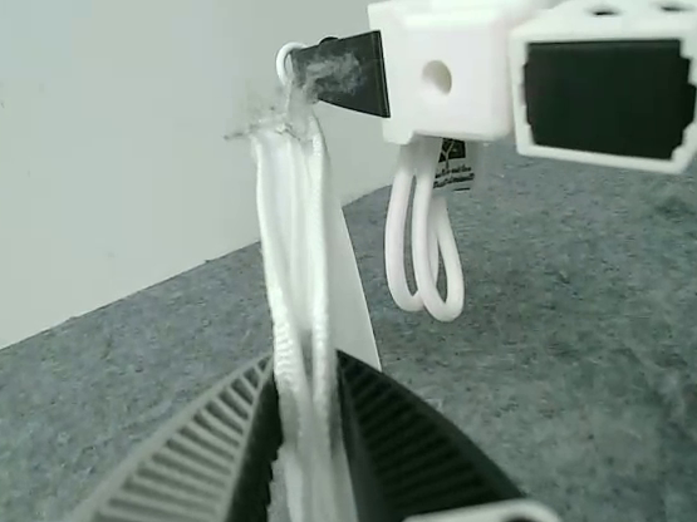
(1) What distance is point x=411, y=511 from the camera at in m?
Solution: Looks like 0.079 m.
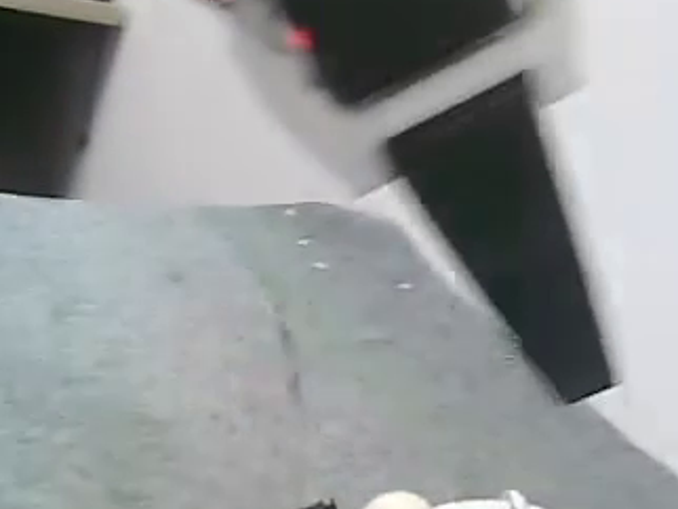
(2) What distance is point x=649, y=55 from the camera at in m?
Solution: Looks like 0.602 m.
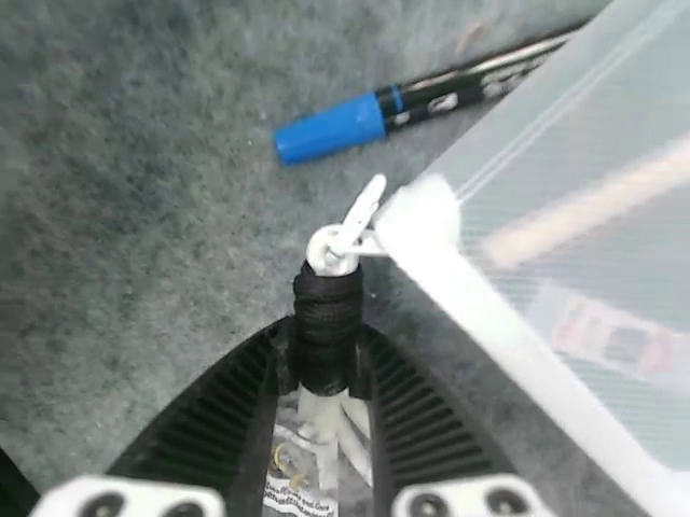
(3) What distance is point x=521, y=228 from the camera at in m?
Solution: Looks like 0.128 m.
